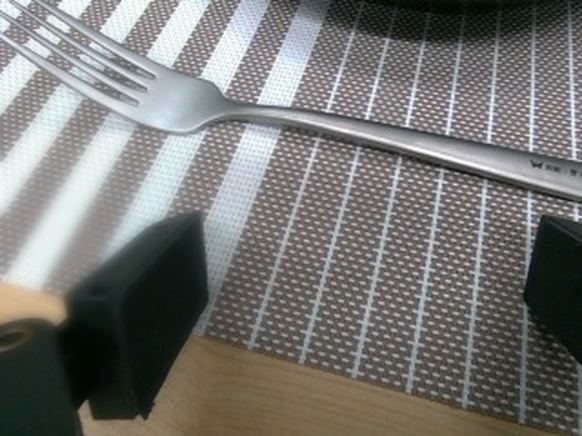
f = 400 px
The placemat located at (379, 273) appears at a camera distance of 0.101 metres.
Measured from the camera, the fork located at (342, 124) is 0.117 metres away.
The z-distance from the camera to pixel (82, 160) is 0.126 metres.
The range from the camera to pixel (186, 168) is 0.121 metres.
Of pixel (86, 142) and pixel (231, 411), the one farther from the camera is pixel (86, 142).
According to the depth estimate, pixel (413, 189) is 0.111 metres from the camera.
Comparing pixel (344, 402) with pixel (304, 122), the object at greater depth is pixel (304, 122).
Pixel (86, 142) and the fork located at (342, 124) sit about 0.080 metres from each other.
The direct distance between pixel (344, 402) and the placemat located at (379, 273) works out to 0.032 metres.
